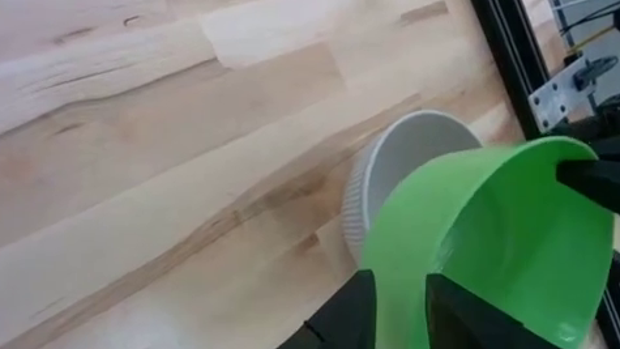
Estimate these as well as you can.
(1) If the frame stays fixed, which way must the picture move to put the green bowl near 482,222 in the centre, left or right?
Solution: Left.
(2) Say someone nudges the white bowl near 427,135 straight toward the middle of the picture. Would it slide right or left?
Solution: Left.
